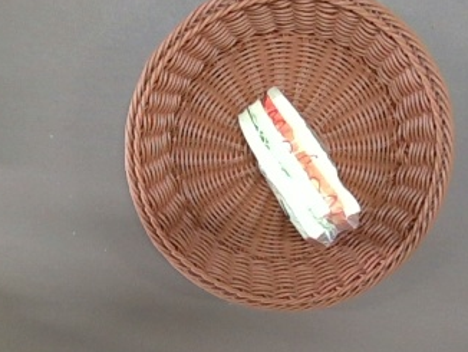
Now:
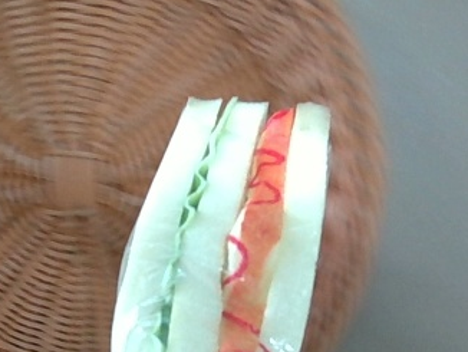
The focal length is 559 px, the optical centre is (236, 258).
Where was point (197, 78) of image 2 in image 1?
[330, 78]
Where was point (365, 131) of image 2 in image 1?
[433, 78]
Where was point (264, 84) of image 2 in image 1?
[368, 69]
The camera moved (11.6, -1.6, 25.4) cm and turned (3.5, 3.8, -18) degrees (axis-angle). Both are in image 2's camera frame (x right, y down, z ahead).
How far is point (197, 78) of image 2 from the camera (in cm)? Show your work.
Same point in image 1: (330, 78)
Lens distortion: small
Without the rotation = (330, 78) rotated by (-3.5, -3.8, 18) degrees = (336, 147)
Parallax in x = 336 − 197 = 139 px
Pixels from centre = 336 − 236 = 100 px
Depth = (focal length × move right − pixels from centre × move ahead) ÷ parallax = (559 × 11.6 − 100 × 25.4) ÷ 139 = (6484.4 − 2540) ÷ 139 = 3944.4 ÷ 139 = 28.4 cm
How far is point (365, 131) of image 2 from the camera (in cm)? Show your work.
Same point in image 1: (433, 78)
Lens distortion: small
Without the rotation = (433, 78) rotated by (-3.5, -3.8, 18) degrees = (429, 179)
Parallax in x = 429 − 365 = 64 px
Pixels from centre = 429 − 236 = 193 px
Depth = (focal length × move right − pixels from centre × move ahead) ÷ parallax = (559 × 11.6 − 193 × 25.4) ÷ 64 = (6484.4 − 4902.2) ÷ 64 = 1582.2 ÷ 64 = 24.7 cm
